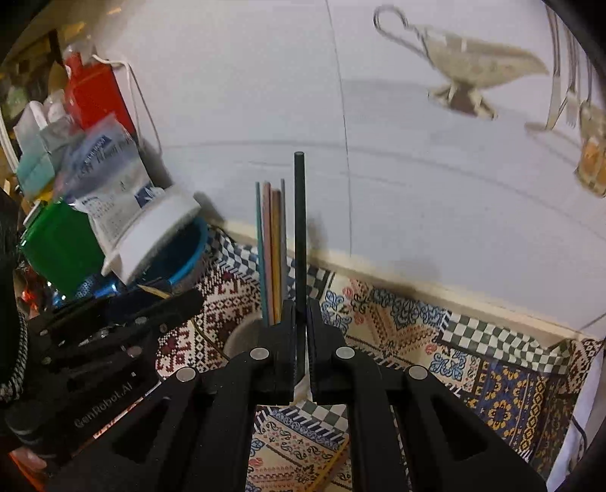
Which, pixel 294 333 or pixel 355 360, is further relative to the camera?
pixel 294 333

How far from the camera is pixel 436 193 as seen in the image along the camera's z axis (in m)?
0.180

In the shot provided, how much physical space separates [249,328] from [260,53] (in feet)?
0.872

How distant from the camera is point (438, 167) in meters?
0.162

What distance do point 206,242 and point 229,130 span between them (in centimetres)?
22.6

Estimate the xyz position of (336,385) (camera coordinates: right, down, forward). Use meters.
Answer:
(0.013, 0.044, 0.066)

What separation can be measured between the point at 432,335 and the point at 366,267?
129 millimetres

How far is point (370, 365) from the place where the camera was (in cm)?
7.0

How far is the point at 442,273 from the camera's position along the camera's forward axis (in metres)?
0.239

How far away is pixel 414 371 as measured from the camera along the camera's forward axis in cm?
6.4

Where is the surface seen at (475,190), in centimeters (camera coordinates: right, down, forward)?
(15.5, -5.1, 15.3)

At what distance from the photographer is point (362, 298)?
301mm

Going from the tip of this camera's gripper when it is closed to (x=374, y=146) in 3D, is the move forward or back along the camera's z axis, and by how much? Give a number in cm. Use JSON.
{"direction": "forward", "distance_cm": 5.4}

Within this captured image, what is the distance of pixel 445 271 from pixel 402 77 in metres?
0.212

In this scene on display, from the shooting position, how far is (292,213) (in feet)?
1.009

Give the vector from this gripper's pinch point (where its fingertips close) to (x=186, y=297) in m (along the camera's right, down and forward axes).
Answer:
(-0.069, -0.007, 0.002)

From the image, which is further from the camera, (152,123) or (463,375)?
(152,123)

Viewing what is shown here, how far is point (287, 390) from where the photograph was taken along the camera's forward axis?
0.212ft

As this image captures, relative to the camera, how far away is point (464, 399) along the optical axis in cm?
18.6

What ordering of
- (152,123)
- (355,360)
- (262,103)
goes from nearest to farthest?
(355,360), (262,103), (152,123)

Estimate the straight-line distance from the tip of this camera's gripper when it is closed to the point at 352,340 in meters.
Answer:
0.180

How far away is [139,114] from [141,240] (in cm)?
25.8

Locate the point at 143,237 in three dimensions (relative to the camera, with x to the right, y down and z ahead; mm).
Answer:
(-198, -17, 256)

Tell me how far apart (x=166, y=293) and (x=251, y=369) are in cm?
11.7

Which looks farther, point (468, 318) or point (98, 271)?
point (98, 271)

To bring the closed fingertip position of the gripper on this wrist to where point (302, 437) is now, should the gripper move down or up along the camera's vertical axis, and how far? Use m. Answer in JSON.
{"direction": "down", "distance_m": 0.178}

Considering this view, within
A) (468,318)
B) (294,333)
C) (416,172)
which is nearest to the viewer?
(294,333)
